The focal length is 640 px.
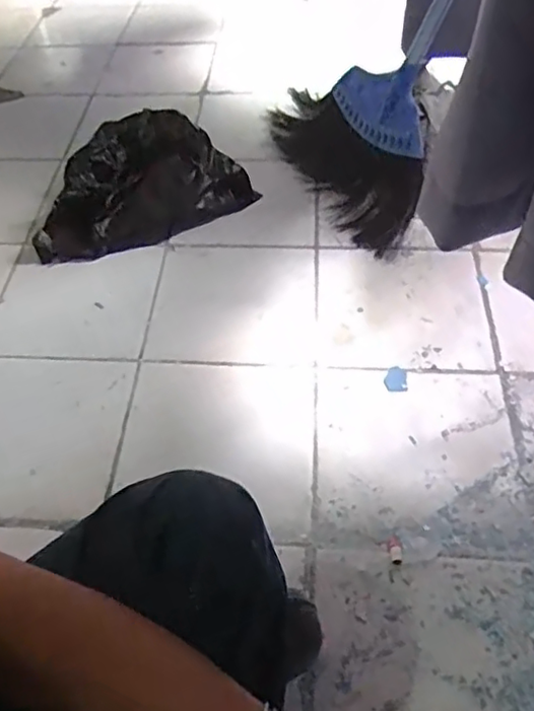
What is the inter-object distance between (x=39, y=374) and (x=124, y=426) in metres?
0.137

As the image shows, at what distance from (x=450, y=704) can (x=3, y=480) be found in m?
0.451

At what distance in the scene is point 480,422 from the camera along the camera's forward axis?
0.680 meters

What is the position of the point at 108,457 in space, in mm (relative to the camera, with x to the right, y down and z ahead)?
(-160, 103, 634)

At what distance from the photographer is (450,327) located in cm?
75.5

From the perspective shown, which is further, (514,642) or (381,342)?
(381,342)

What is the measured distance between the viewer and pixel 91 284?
0.819 meters

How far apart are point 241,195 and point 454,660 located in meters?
0.627

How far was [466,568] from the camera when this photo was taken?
57.2cm

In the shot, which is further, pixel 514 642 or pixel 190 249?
pixel 190 249

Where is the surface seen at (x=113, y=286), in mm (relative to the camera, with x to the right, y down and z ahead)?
(-199, -90, 813)

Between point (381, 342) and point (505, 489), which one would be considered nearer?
point (505, 489)

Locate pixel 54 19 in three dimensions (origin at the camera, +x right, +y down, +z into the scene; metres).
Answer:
(-0.462, -0.731, 1.344)

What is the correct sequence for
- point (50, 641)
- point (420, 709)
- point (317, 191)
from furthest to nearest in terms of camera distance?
point (317, 191) → point (420, 709) → point (50, 641)

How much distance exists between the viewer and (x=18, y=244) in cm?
85.4

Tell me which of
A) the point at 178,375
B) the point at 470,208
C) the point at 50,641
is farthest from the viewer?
the point at 178,375

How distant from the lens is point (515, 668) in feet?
1.697

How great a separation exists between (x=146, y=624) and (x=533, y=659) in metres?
0.340

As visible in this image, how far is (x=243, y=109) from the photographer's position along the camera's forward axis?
3.473 feet

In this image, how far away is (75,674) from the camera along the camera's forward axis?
0.324m

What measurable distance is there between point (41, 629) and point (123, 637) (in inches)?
1.69

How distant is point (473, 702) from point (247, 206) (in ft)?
2.133

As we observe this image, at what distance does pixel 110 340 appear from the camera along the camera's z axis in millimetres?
749
